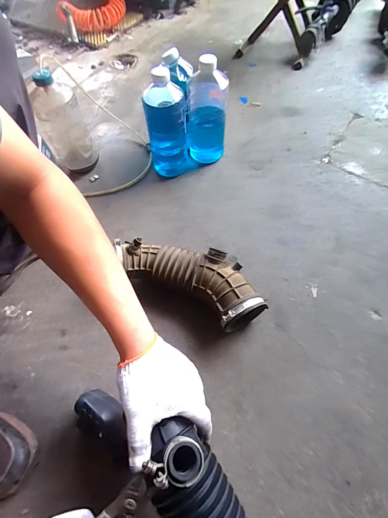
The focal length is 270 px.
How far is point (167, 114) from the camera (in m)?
0.639
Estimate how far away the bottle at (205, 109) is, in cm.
70.0
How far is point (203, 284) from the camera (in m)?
0.520
